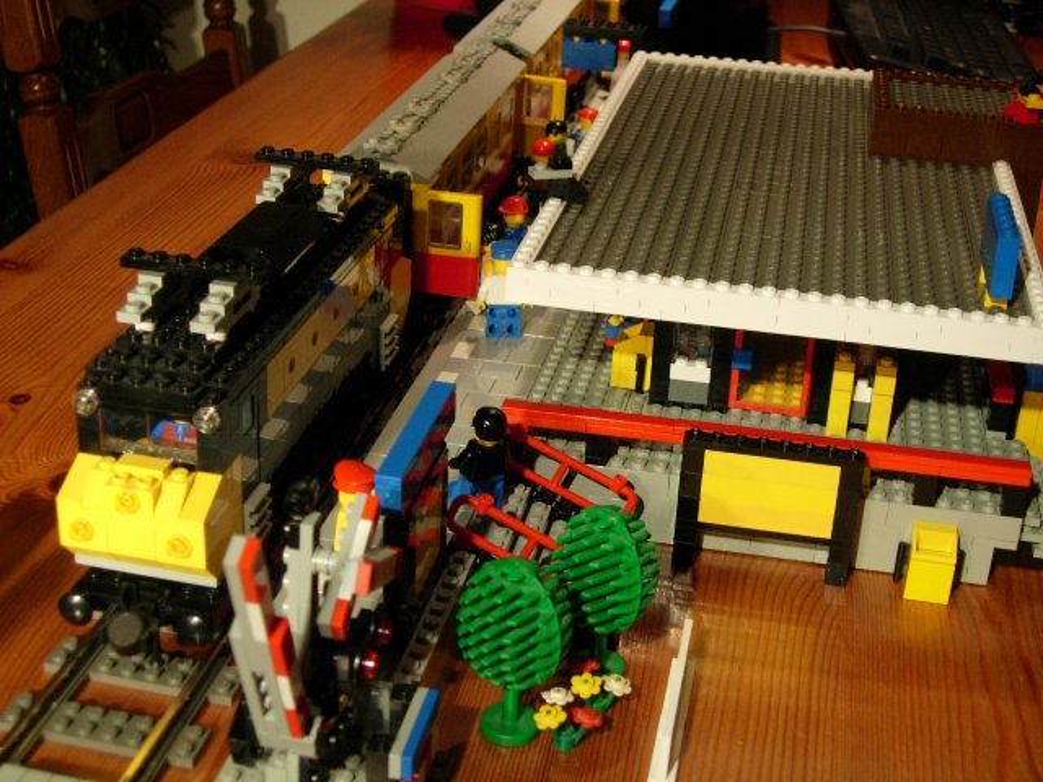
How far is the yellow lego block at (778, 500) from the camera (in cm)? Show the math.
Opposite edges: (700, 486), (837, 504)
Physical span ≈ 5.0 cm
Span in the image = √((837 - 700)² + (504 - 486)²) = 138 px
Focal length ≈ 1530 px
Distance = focal length × physical span / span in the image = 1530 × 5.0 / 138 = 55.4 cm
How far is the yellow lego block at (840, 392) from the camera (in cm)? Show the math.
Opposite edges: (847, 350), (836, 436)
Physical span ≈ 3.4 cm
Span in the image = √((847 - 836)² + (436 - 350)²) = 87 px
Distance = focal length × physical span / span in the image = 1530 × 3.4 / 87 = 59.8 cm
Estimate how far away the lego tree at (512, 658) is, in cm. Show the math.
Opposite edges: (507, 557), (524, 745)
Physical span ≈ 5.7 cm
Span in the image = √((524 - 507)² + (745 - 557)²) = 189 px
Distance = focal length × physical span / span in the image = 1530 × 5.7 / 189 = 46.1 cm
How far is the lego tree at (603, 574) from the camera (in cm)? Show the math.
Opposite edges: (603, 506), (603, 661)
Physical span ≈ 5.0 cm
Span in the image = 661 - 506 = 155 px
Distance = focal length × physical span / span in the image = 1530 × 5.0 / 155 = 49.4 cm
